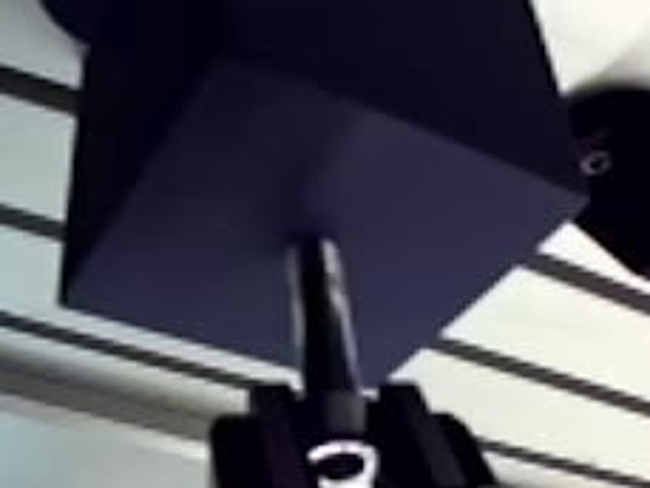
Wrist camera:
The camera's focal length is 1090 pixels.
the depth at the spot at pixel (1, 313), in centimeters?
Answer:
33.9 cm
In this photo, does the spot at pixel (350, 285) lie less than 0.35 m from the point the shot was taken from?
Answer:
yes
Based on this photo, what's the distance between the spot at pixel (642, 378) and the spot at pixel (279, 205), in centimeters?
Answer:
23.6 cm
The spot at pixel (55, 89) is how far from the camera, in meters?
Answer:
0.267 m
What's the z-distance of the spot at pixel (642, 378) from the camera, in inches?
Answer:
15.1 in
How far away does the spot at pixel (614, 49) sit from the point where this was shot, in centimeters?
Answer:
26.1 cm
